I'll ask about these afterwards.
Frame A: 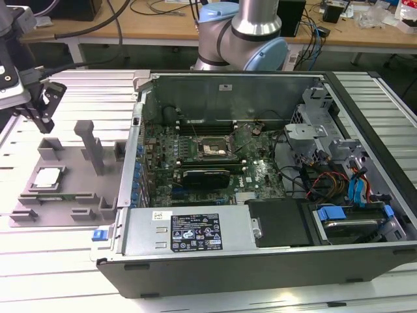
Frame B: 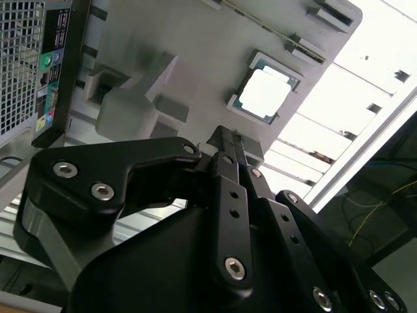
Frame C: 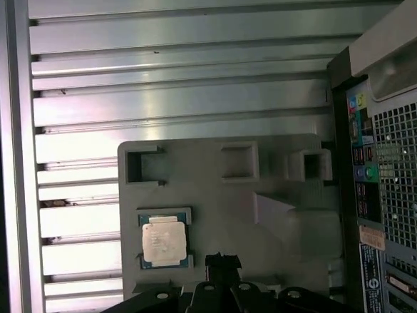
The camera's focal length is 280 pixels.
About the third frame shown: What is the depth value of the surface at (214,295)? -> 10.4 cm
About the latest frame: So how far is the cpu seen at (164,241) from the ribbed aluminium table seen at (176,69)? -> 18.2 cm
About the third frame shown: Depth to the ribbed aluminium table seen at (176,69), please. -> 30.8 cm
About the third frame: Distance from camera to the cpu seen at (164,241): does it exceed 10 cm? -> Yes
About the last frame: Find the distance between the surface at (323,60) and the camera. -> 31.3 cm
